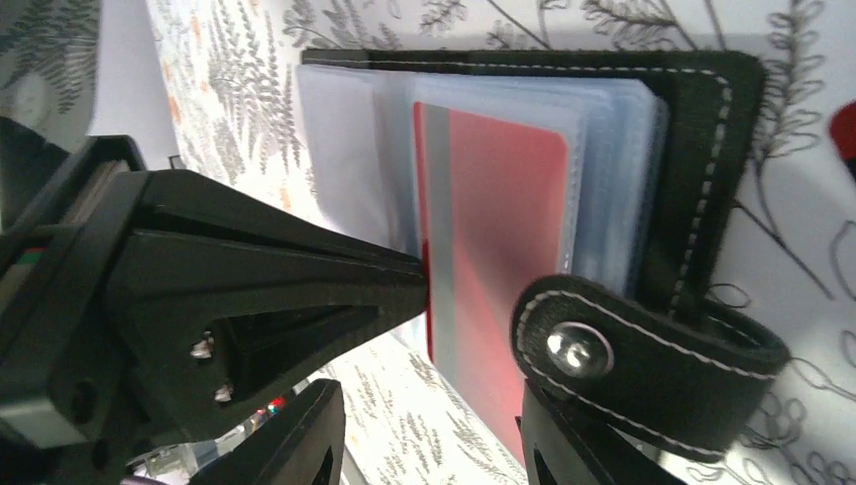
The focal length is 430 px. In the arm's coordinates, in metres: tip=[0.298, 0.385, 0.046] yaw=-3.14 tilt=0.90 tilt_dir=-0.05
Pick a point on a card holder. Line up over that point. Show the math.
Card holder: pixel (709, 83)
Going straight down, the gripper lands at: (507, 361)
Gap right in the picture ≈ 0.029 m
Gap up in the picture ≈ 0.065 m
Picture right, in the arm's axes = (cos(yaw), sin(yaw)) = (cos(-3.14), sin(-3.14)) = (-1.000, -0.002)
Picture up, in the arm's axes = (-sin(yaw), cos(yaw)) = (0.002, -1.000)
Move = gap right × picture right + gap up × picture up = 0.029 × (-1.000, -0.002) + 0.065 × (0.002, -1.000) = (-0.029, -0.065) m
Target = tip + move = (0.298, 0.385) + (-0.029, -0.065) = (0.269, 0.320) m
Length of the move = √((-0.029)² + (-0.065)²) = 0.071 m
Lined up already (within 0.02 m)? 0.071 ≥ 0.02, so no
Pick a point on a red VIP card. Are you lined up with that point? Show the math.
Red VIP card: pixel (492, 162)
Going straight down, the gripper lands at: (507, 361)
Gap right in the picture ≈ -0.007 m
Gap up in the picture ≈ 0.049 m
Picture right, in the arm's axes = (cos(yaw), sin(yaw)) = (cos(-3.14), sin(-3.14)) = (-1.000, -0.002)
Picture up, in the arm's axes = (-sin(yaw), cos(yaw)) = (0.002, -1.000)
Move = gap right × picture right + gap up × picture up = -0.007 × (-1.000, -0.002) + 0.049 × (0.002, -1.000) = (0.007, -0.049) m
Target = tip + move = (0.298, 0.385) + (0.007, -0.049) = (0.305, 0.336) m
Length of the move = √(0.007² + (-0.049)²) = 0.049 m
Lined up (within 0.02 m)? 0.049 ≥ 0.02, so no
